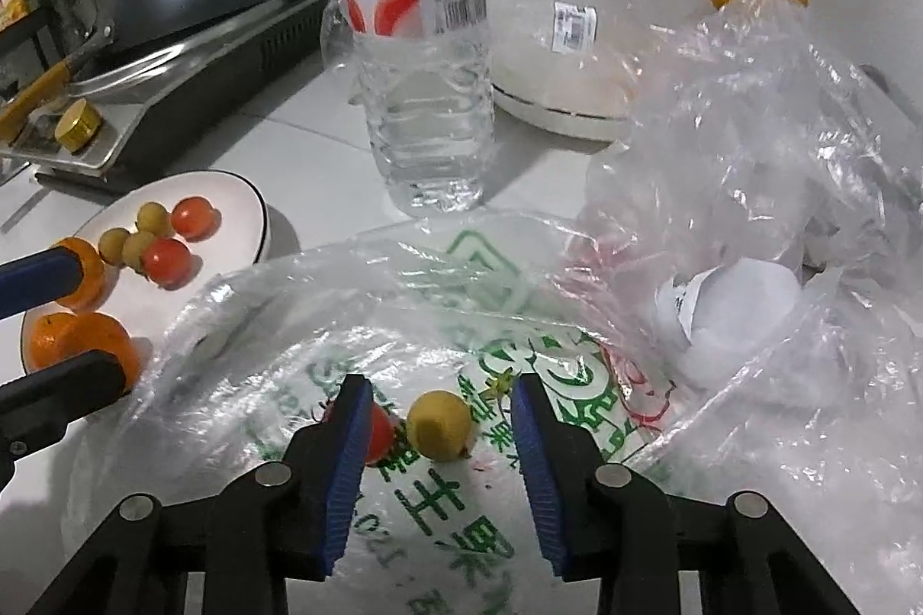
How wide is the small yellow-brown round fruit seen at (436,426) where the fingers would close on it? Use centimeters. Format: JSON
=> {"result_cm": 2.4}
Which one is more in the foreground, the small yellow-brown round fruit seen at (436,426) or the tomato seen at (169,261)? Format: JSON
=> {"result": "small yellow-brown round fruit"}
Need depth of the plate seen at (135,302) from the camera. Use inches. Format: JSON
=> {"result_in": 9.3}
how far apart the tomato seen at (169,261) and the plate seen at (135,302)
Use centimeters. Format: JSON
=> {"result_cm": 4.1}
